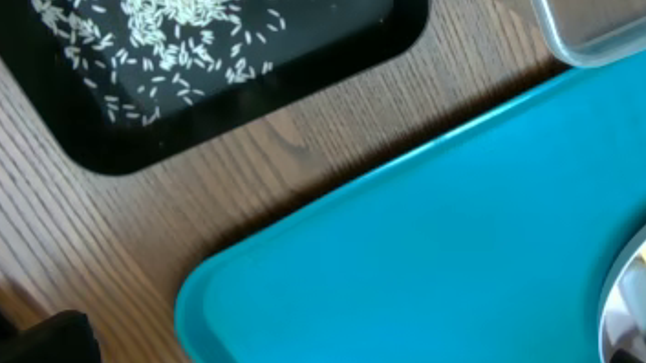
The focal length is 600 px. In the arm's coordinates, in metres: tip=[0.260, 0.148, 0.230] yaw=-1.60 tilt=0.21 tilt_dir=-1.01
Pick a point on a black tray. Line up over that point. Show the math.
Black tray: at (344, 37)
Spot straight below the gripper: (303, 49)
Gap right in the picture ≈ 0.022 m
Gap up in the picture ≈ 0.007 m
Picture right, in the arm's axes = (cos(yaw), sin(yaw)) = (cos(-1.60), sin(-1.60)) = (-0.029, -1.000)
Picture up, in the arm's axes = (-sin(yaw), cos(yaw)) = (1.000, -0.029)
Move = gap right * picture right + gap up * picture up = 0.022 * (-0.029, -1.000) + 0.007 * (1.000, -0.029) = (0.006, -0.022) m
New position = tip + move = (0.260, 0.148) + (0.006, -0.022) = (0.266, 0.126) m
Length of the move = sqrt(0.006^2 + (-0.022)^2) = 0.023 m
Lined up already (within 0.02 m)? 0.023 >= 0.02, so no
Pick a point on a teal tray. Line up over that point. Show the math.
Teal tray: at (388, 325)
Spot straight below the gripper: (303, 49)
Gap right in the picture ≈ 0.049 m
Gap up in the picture ≈ -0.181 m
Picture right, in the arm's axes = (cos(yaw), sin(yaw)) = (cos(-1.60), sin(-1.60)) = (-0.029, -1.000)
Picture up, in the arm's axes = (-sin(yaw), cos(yaw)) = (1.000, -0.029)
Move = gap right * picture right + gap up * picture up = 0.049 * (-0.029, -1.000) + (-0.181) * (1.000, -0.029) = (-0.182, -0.044) m
New position = tip + move = (0.260, 0.148) + (-0.182, -0.044) = (0.078, 0.104) m
Length of the move = sqrt((-0.182)^2 + (-0.044)^2) = 0.187 m
Lined up already (within 0.02 m)? 0.187 >= 0.02, so no
